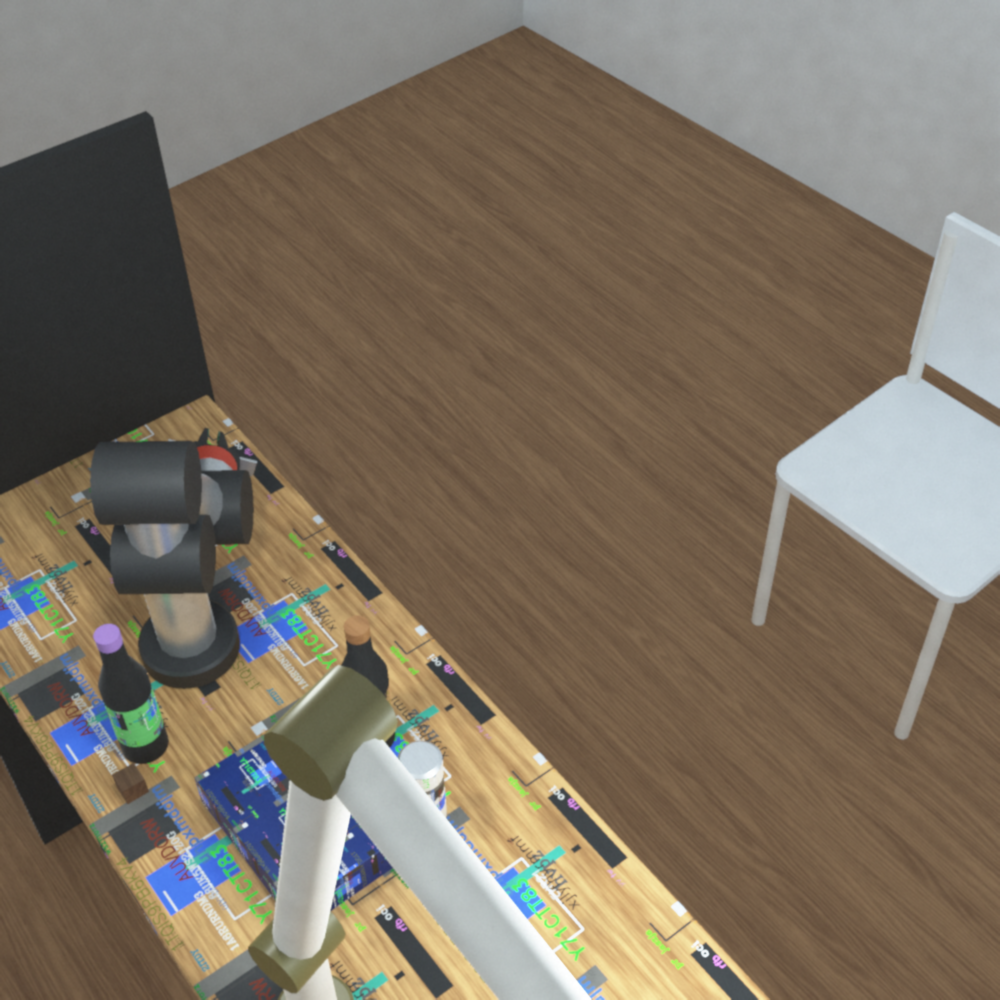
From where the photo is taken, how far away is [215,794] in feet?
5.651

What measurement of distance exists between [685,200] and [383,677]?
2658mm

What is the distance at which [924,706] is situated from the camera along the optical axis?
289.7 cm

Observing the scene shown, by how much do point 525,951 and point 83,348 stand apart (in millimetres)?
1339

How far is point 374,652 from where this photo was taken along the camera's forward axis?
171.7 cm

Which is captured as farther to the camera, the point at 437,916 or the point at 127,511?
the point at 127,511

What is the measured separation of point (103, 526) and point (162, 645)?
0.292 meters

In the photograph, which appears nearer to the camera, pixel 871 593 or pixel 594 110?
pixel 871 593

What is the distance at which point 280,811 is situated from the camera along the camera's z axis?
170.5 cm

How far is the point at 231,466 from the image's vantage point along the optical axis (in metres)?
1.974

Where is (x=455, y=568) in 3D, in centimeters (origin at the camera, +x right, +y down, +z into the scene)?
(-9.8, 15.1, 316.0)

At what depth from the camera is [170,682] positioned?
1.886 m

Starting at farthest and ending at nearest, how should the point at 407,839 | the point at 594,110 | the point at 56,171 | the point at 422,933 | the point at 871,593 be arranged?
the point at 594,110 > the point at 871,593 > the point at 56,171 > the point at 422,933 > the point at 407,839

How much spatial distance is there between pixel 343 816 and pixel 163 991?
157.3cm

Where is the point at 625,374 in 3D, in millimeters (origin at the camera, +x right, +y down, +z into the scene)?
(313, -313, 3581)

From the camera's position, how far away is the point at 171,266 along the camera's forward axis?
2.088 meters

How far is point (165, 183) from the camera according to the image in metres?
1.995
